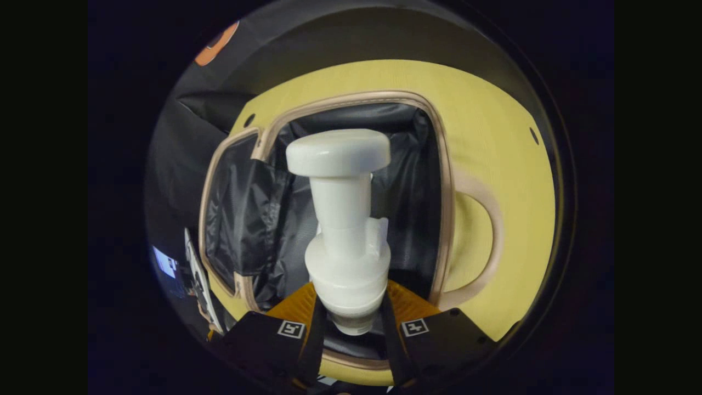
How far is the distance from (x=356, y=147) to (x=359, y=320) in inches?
4.97

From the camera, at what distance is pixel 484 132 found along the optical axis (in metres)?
0.226

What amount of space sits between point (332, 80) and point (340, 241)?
0.486 metres

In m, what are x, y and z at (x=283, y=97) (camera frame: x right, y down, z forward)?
(-0.192, -0.387, 0.398)

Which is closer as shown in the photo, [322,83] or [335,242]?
[335,242]

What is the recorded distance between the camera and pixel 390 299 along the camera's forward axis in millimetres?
110

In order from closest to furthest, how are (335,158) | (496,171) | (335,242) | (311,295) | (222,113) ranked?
(335,158) < (335,242) < (311,295) < (496,171) < (222,113)

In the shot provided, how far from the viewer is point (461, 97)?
23.6 cm

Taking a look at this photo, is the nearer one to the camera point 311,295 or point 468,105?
point 311,295

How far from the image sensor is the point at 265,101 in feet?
1.313

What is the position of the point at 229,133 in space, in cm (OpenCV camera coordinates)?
(-39.7, -30.5, 44.0)

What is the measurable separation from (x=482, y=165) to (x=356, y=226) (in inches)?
11.32

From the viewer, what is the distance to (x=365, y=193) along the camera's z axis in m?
0.068

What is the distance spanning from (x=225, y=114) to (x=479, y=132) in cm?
64.3

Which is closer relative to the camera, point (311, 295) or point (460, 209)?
point (311, 295)

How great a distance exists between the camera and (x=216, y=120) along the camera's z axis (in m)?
0.359

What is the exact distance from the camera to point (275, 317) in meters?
0.081

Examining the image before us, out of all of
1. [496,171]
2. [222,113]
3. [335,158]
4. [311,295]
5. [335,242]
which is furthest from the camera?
[222,113]

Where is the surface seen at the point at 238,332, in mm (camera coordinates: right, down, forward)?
(-59, 71, 60)

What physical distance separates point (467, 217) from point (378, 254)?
222 mm

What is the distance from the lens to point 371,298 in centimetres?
9.3

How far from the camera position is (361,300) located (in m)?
0.091

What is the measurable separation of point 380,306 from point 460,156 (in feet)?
0.921
